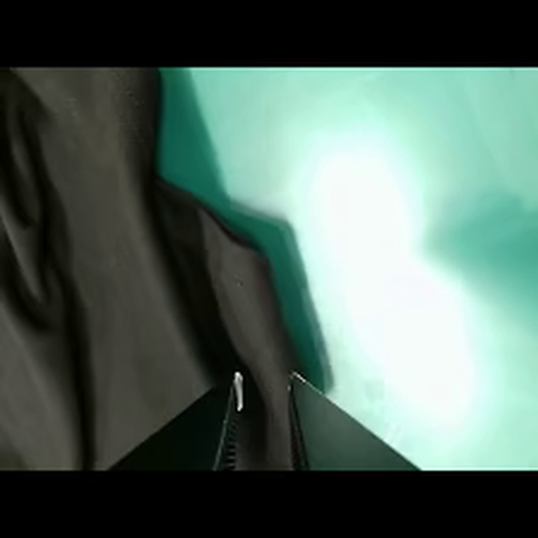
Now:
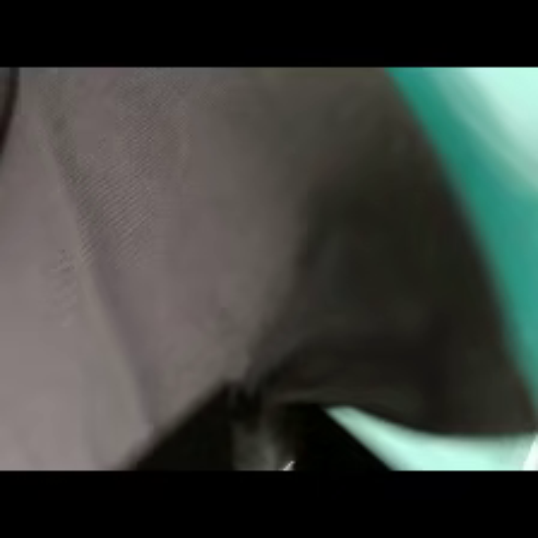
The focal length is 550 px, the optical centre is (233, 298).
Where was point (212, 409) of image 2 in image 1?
on the gripper
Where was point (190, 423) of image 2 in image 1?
on the gripper
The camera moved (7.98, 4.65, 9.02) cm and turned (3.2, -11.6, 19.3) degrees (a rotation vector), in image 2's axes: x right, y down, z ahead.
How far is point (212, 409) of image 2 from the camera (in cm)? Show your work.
In image 1: it moves with the camera, so can't triangulate
Estimated depth ≈ 13.8 cm
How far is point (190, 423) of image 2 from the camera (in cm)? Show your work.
In image 1: it moves with the camera, so can't triangulate
Estimated depth ≈ 12.9 cm
